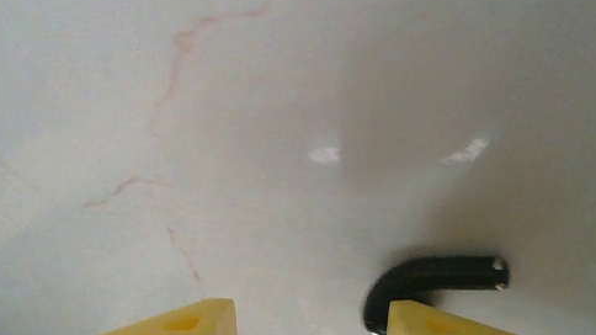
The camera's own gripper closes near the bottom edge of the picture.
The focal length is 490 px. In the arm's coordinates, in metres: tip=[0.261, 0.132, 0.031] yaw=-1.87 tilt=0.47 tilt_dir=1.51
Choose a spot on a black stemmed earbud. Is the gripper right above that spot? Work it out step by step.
Black stemmed earbud: at (431, 277)
Spot straight below the gripper: (352, 254)
Gap right in the picture ≈ 0.018 m
Gap up in the picture ≈ 0.005 m (as if seen from straight overhead; perspective puts the point's pixel below the landing spot)
Picture right, in the arm's axes = (cos(yaw), sin(yaw)) = (cos(-1.87), sin(-1.87)) = (-0.295, -0.956)
Picture up, in the arm's axes = (-sin(yaw), cos(yaw)) = (0.956, -0.295)
Move = gap right * picture right + gap up * picture up = 0.018 * (-0.295, -0.956) + 0.005 * (0.956, -0.295) = (-0.001, -0.019) m
Goal = tip + move = (0.261, 0.132) + (-0.001, -0.019) = (0.260, 0.113) m
Distance to move = sqrt((-0.001)^2 + (-0.019)^2) = 0.019 m
Lined up (within 0.02 m)? 0.019 < 0.02, so yes
